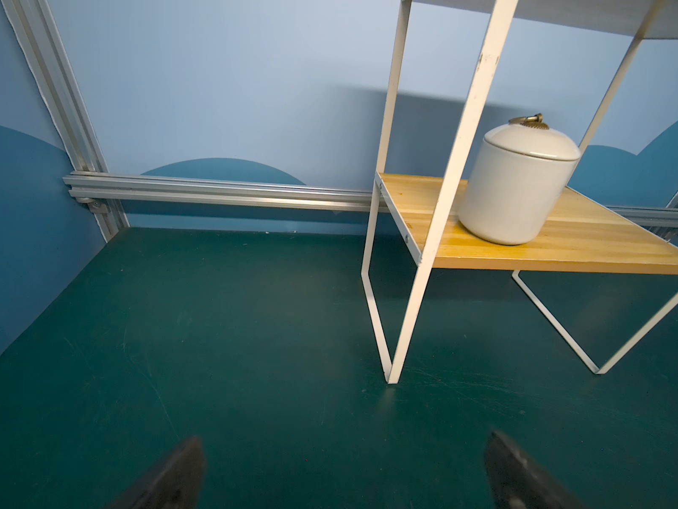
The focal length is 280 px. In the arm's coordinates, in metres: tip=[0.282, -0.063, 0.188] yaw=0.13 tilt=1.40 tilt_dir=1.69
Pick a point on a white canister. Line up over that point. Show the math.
White canister: pixel (527, 160)
Going straight down, the gripper lands: below the image
Gap right in the image ≈ 0.136 m
Gap up in the image ≈ 0.177 m
Image right, in the arm's axes = (cos(yaw), sin(yaw)) = (cos(0.13), sin(0.13)) = (0.992, 0.130)
Image up, in the arm's axes = (-sin(yaw), cos(yaw)) = (-0.130, 0.992)
Move = gap right * image right + gap up * image up = 0.136 * (0.992, 0.130) + 0.177 * (-0.130, 0.992) = (0.112, 0.193) m
Goal = tip + move = (0.282, -0.063) + (0.112, 0.193) = (0.394, 0.130) m
Distance to move = sqrt(0.112^2 + 0.193^2) = 0.223 m
Lined up before the move (within 0.02 m)? 0.223 >= 0.02, so no
